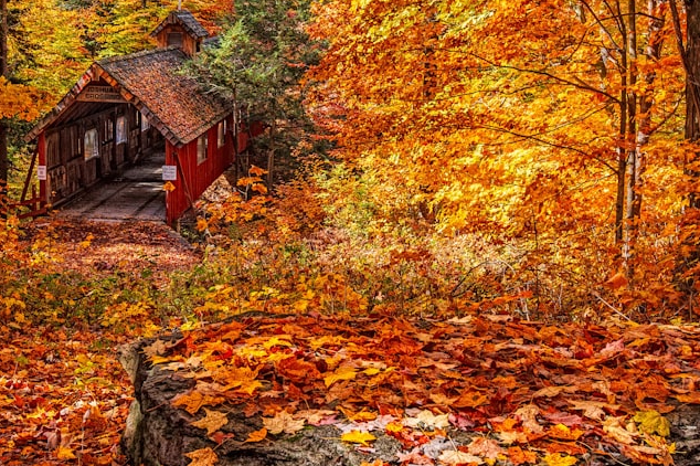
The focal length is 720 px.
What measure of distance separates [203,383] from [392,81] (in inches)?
250

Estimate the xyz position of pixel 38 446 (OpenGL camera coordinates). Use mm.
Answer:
(-1986, -1359, -4477)

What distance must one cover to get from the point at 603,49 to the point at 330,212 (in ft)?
31.6

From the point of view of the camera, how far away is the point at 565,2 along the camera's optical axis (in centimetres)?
953

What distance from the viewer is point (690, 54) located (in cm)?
660

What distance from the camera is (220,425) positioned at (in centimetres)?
324

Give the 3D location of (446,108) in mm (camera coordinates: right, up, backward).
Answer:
(1407, 1823, -10644)

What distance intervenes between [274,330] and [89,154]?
73.2 ft

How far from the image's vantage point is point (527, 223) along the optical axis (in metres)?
9.07

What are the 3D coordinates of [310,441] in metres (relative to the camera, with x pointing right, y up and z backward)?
(-0.18, -0.92, -3.17)

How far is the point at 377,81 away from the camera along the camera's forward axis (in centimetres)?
912

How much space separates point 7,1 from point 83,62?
8574mm

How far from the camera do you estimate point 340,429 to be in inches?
128

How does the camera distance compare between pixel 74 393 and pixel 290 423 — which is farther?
pixel 74 393

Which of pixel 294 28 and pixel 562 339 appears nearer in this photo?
pixel 562 339

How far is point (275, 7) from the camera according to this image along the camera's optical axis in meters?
25.9

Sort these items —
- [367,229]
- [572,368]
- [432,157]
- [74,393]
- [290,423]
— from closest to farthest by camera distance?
[290,423] → [572,368] → [74,393] → [432,157] → [367,229]

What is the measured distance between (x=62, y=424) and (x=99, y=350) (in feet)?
9.14

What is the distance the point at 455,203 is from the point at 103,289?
5799 millimetres

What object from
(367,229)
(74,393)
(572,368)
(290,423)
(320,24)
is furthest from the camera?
(367,229)

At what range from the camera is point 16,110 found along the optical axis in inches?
411

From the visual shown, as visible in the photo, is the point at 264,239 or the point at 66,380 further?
the point at 264,239

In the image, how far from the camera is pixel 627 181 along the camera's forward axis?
29.5ft
